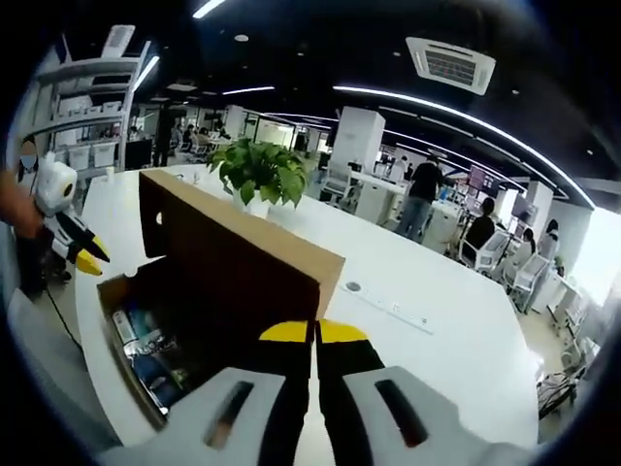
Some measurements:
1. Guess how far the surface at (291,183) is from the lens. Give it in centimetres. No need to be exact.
Looks like 68 centimetres.
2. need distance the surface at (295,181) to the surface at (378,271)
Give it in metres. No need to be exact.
Roughly 0.41 metres.
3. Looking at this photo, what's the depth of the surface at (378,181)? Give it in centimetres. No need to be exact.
Its depth is about 329 centimetres.
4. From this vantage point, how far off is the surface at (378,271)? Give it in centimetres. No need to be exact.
It's roughly 61 centimetres from the lens.
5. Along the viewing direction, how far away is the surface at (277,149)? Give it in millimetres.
The camera is 645 millimetres from the surface at (277,149).
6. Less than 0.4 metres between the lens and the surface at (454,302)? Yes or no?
no
